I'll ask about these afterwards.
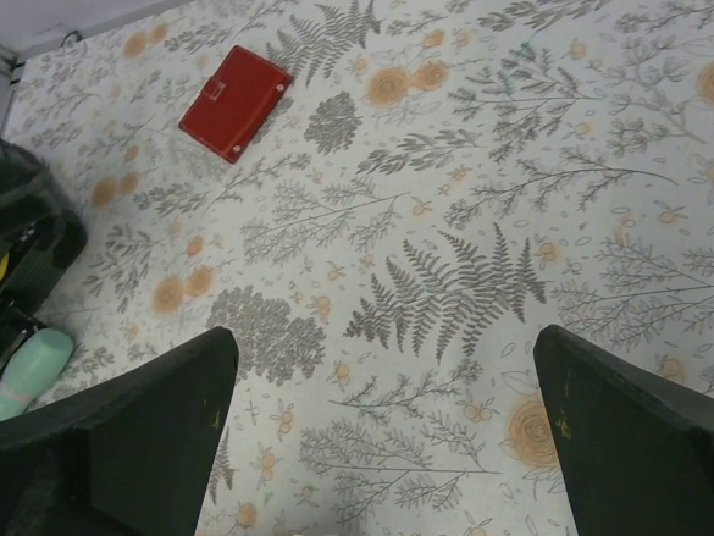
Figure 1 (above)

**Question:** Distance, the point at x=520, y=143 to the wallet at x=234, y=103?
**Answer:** approximately 28.4cm

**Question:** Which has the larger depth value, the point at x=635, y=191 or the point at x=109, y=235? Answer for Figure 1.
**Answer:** the point at x=109, y=235

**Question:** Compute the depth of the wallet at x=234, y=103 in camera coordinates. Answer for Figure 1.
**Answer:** approximately 52.5cm

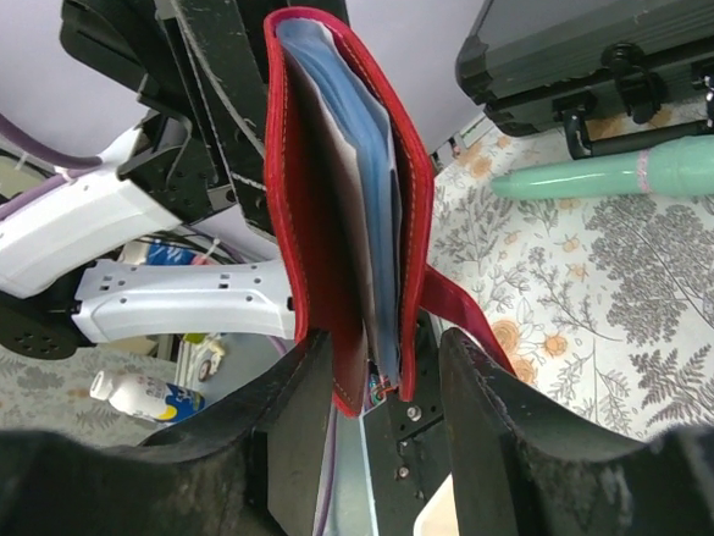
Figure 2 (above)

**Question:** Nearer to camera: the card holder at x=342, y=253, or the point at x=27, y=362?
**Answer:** the card holder at x=342, y=253

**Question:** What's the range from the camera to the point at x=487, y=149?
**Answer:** approximately 60.5cm

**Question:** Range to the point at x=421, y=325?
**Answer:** approximately 54.5cm

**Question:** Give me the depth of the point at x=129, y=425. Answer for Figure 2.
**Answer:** approximately 216.3cm

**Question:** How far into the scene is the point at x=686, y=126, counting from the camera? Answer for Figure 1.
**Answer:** approximately 34.2cm

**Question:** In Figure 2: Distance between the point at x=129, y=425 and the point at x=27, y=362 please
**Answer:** approximately 46.1cm

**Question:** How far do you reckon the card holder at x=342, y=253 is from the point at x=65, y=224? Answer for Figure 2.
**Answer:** approximately 31.7cm

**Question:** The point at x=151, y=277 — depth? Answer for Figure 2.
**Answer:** approximately 47.9cm

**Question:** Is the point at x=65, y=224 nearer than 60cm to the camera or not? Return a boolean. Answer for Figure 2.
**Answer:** true

